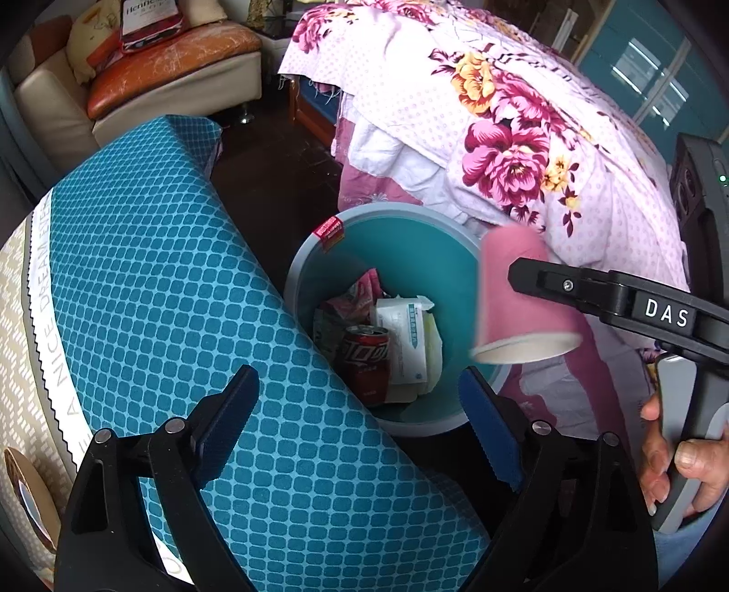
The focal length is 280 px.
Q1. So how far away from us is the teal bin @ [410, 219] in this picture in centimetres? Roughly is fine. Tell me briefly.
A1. It's roughly 30 cm from the lens.

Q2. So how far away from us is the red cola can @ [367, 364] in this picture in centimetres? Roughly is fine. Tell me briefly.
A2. It's roughly 32 cm from the lens.

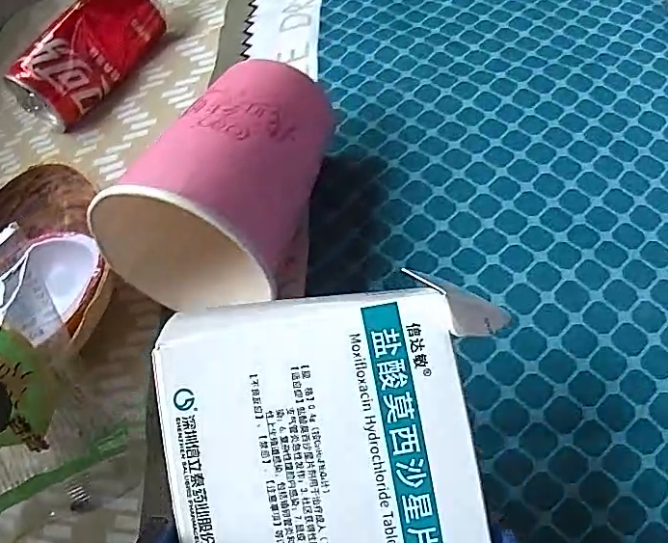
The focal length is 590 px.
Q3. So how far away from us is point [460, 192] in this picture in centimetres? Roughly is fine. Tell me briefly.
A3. It's roughly 22 cm from the lens.

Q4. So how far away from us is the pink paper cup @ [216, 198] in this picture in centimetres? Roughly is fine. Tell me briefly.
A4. It's roughly 17 cm from the lens.

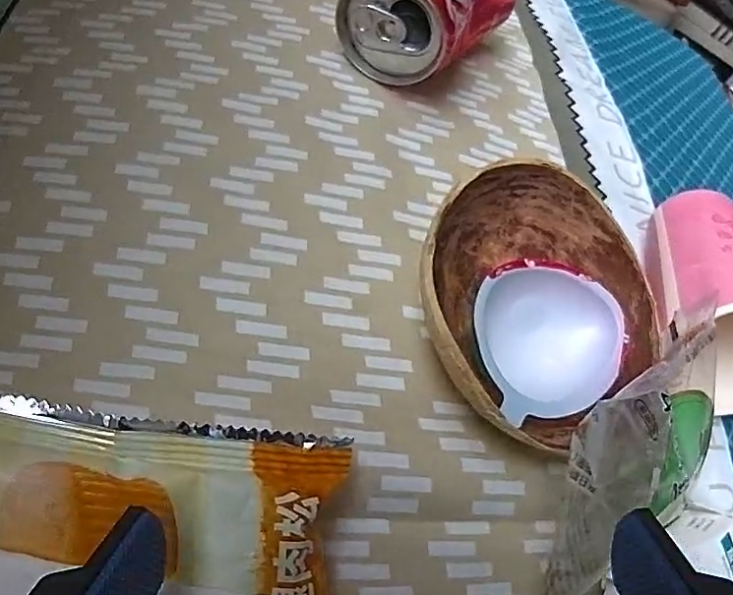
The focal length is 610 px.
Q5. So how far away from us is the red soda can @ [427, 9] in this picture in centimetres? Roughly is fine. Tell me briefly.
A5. It's roughly 23 cm from the lens.

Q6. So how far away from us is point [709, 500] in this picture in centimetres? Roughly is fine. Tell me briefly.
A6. It's roughly 22 cm from the lens.

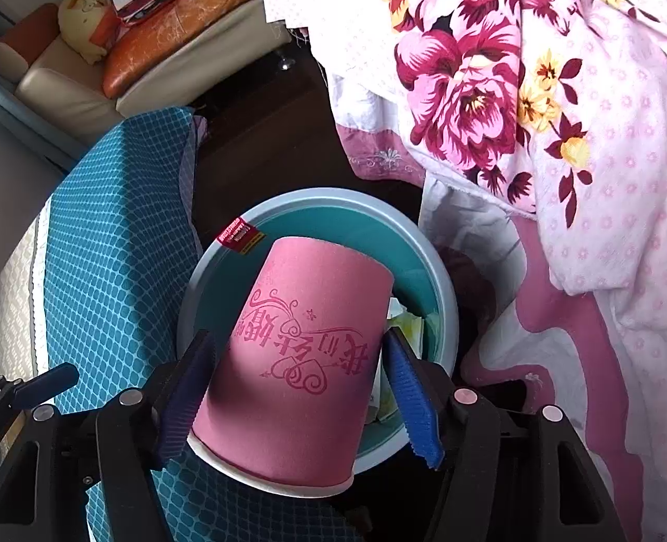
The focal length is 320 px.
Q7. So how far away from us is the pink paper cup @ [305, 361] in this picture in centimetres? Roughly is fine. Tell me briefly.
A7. It's roughly 10 cm from the lens.

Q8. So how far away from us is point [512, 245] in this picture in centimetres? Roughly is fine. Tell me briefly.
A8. It's roughly 26 cm from the lens.

